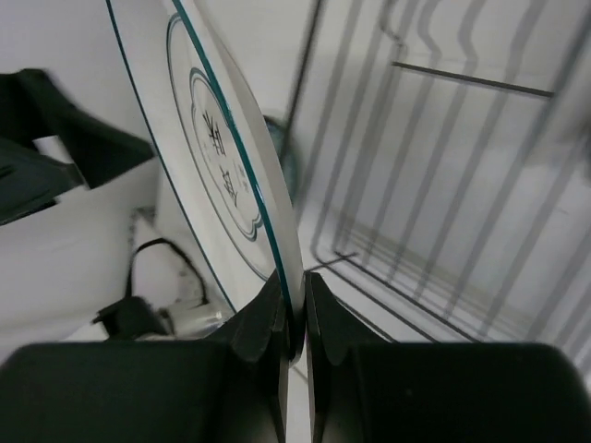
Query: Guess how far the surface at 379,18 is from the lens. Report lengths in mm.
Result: 352 mm
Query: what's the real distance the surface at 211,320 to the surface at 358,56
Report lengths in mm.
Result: 435 mm
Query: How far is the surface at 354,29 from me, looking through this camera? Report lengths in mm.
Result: 374 mm
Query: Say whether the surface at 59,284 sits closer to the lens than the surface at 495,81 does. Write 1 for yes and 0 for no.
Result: 0
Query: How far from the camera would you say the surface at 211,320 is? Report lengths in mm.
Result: 578 mm
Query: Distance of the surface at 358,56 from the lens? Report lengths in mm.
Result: 372 mm
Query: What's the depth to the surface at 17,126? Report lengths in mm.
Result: 267 mm
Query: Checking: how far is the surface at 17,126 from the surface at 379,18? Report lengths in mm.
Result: 326 mm
